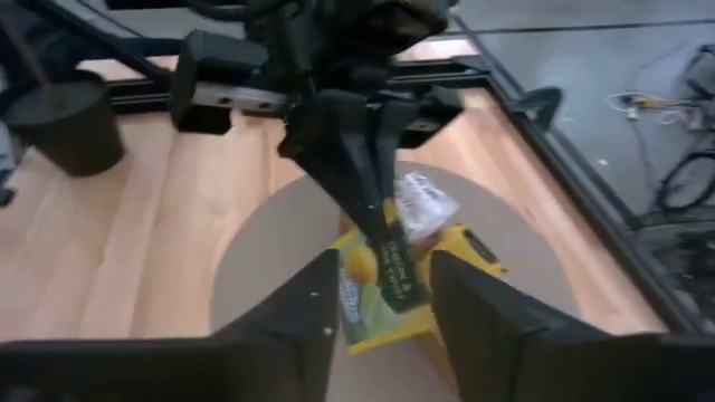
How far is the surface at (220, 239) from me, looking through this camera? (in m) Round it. Close to 0.42 m.
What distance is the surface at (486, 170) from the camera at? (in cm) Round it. Maybe 51 cm.
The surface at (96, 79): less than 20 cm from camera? No
